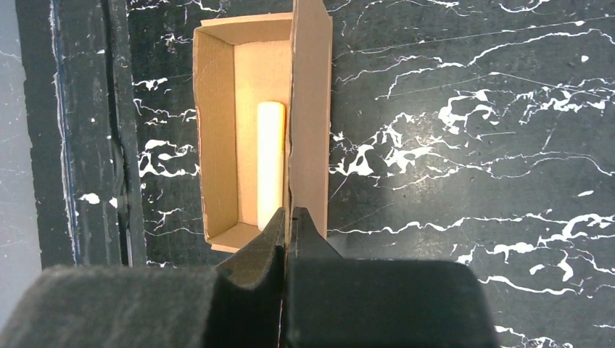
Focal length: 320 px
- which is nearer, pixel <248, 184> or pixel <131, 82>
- pixel <248, 184>
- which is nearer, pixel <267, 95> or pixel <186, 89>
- pixel <267, 95>
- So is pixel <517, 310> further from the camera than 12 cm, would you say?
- yes
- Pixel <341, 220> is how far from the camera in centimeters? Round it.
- 29 cm
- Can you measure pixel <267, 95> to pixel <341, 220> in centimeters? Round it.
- 13 cm
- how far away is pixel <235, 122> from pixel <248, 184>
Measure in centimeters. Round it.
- 6 cm
